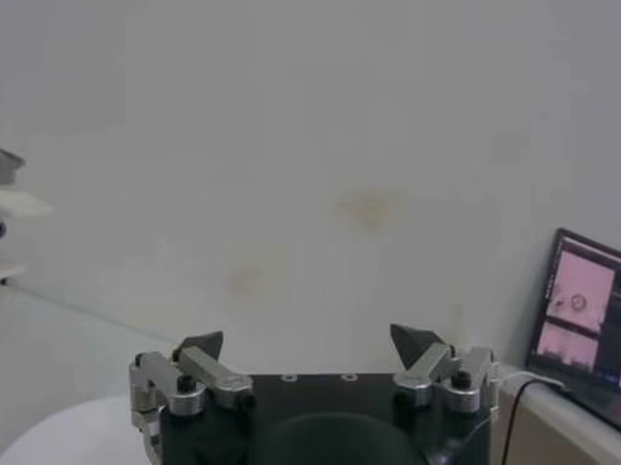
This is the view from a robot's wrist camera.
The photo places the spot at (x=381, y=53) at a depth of twenty-seven inches.
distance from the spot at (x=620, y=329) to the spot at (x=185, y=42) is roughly thirty-five inches
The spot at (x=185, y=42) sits twenty-five inches from the camera.
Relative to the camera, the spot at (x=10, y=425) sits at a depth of fourteen inches.
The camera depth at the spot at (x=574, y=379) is twenty-eight inches.
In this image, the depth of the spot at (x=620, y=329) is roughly thirty inches.
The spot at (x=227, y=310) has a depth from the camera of twenty-seven inches.
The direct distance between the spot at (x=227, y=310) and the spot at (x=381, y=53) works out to nineteen inches.
